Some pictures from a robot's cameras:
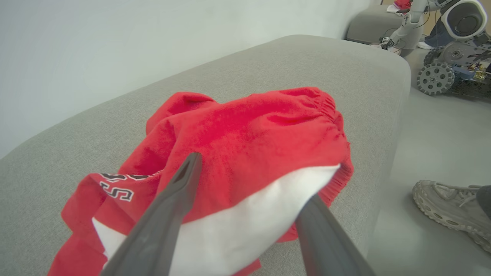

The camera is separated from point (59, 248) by 15 cm.
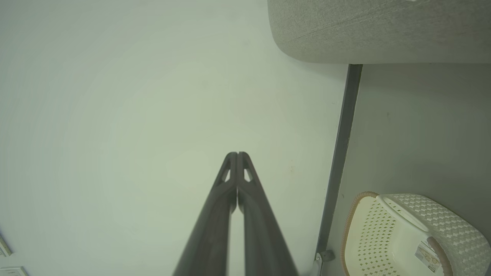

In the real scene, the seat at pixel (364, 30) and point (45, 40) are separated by 64 cm, point to point.
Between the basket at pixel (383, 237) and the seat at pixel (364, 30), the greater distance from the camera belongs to the basket.
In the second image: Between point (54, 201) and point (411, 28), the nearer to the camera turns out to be point (411, 28).
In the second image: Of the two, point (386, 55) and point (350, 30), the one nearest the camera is point (350, 30).
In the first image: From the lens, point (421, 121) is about 92 cm away.
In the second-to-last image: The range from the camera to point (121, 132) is 23 cm.
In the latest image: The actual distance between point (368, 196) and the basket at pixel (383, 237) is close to 21 cm.
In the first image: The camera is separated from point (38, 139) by 24 cm.
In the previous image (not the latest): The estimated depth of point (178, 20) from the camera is 43 cm.
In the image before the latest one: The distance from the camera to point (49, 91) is 34 cm.
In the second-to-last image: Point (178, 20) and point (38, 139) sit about 37 cm from each other.
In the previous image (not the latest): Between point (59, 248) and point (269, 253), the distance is 17 cm.
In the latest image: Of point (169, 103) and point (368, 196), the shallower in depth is point (368, 196).
